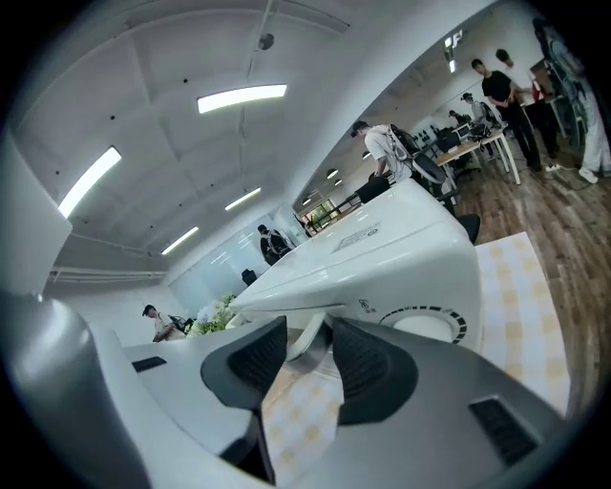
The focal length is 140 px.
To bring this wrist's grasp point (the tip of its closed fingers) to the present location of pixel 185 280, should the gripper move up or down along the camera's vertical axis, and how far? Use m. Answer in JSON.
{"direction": "down", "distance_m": 1.242}

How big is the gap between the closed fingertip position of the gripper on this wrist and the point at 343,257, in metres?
0.06

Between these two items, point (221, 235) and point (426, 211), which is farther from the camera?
point (221, 235)

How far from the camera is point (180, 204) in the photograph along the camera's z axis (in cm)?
380.4

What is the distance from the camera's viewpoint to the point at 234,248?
5528mm

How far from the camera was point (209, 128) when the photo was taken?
2384 mm

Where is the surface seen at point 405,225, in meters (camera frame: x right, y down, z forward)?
(0.069, -0.015, 0.093)

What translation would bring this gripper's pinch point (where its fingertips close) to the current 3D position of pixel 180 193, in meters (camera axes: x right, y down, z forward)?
(-3.975, -1.703, 3.329)

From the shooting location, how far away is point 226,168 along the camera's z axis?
160.67 inches

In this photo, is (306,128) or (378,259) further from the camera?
(306,128)

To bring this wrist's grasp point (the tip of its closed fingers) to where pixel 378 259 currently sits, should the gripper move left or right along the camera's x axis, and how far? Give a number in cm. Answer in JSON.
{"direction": "right", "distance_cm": 4.9}

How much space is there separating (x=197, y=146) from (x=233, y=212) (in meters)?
3.50

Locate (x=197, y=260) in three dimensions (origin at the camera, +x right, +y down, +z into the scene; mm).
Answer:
(-4413, 525, 4809)

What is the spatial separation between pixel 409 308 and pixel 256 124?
193.11 inches

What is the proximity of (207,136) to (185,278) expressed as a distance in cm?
495.5

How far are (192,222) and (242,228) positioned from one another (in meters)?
2.14

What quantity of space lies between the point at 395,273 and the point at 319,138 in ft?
16.20

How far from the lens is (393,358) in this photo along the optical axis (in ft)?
0.16

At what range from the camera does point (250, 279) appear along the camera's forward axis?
5388 mm

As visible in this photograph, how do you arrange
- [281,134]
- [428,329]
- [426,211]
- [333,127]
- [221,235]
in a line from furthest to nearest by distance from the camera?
[221,235]
[281,134]
[333,127]
[426,211]
[428,329]

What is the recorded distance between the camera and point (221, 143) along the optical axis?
3045 mm

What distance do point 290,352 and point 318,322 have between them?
0.03 meters

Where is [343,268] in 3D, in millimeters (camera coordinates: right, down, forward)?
(24, 16, 102)

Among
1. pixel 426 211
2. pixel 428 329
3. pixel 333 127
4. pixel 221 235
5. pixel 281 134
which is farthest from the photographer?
pixel 221 235

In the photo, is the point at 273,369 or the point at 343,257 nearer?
the point at 273,369

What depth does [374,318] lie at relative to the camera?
89 millimetres

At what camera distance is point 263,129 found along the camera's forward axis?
11.546 ft
